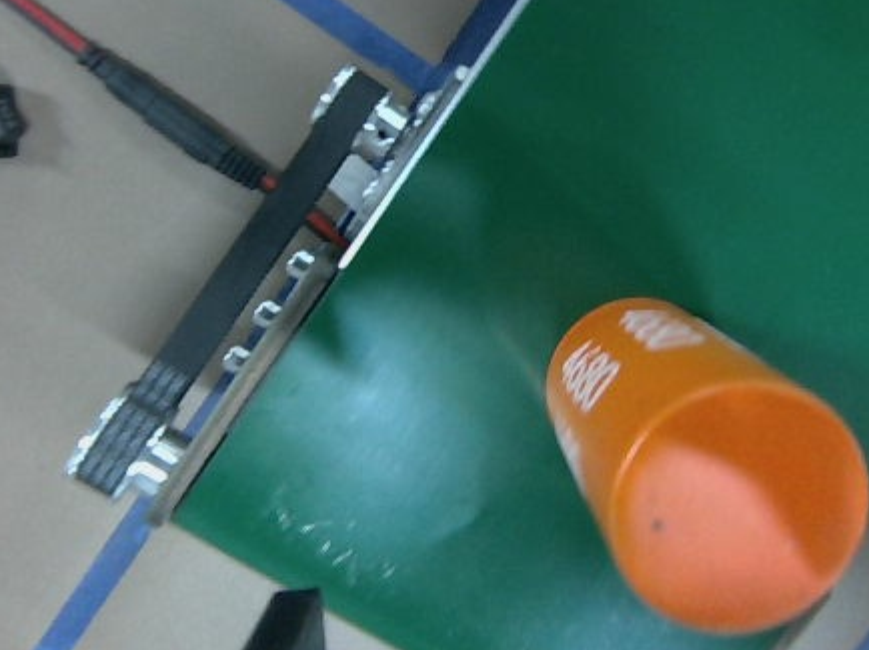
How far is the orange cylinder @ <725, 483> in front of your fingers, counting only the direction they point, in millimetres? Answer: 8
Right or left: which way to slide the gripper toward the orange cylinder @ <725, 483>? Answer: right
